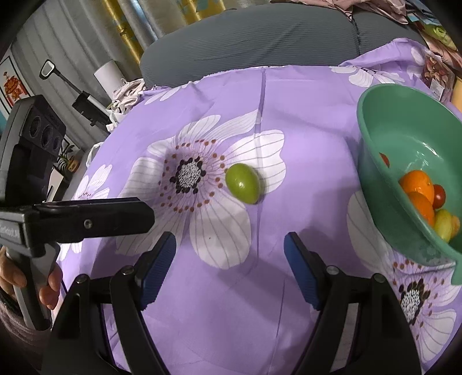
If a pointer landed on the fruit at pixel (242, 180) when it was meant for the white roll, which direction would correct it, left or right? left
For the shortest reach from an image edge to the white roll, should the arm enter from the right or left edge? left
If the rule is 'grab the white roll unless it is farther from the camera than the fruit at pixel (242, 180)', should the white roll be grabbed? no
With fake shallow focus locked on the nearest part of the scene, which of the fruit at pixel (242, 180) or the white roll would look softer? the white roll
